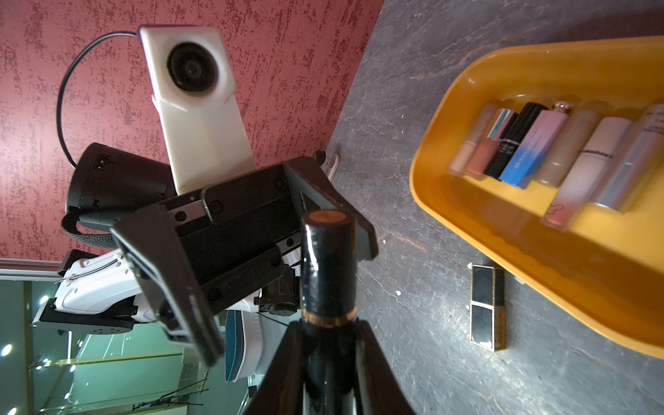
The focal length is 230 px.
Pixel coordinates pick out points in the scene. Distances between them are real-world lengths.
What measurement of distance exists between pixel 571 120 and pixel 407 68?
0.284 metres

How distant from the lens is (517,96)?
25.7cm

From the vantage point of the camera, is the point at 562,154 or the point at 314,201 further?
the point at 562,154

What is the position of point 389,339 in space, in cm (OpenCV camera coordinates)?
(9.4, 19.2, 35.2)

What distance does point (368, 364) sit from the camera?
0.232ft

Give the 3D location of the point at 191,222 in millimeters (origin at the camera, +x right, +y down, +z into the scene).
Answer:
(-80, 11, 137)

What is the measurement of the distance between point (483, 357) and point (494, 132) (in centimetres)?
22.6

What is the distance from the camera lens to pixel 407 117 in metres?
0.409

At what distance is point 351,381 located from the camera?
8.1 cm

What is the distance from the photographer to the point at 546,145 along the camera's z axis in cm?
21.8

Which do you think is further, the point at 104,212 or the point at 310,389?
the point at 104,212

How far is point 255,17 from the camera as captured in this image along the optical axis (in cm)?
52.0

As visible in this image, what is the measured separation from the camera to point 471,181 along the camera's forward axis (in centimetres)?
28.7

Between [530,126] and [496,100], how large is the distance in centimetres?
5.4

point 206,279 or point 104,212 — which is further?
point 104,212

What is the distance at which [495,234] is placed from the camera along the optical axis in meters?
0.248

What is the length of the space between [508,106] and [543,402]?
271 millimetres
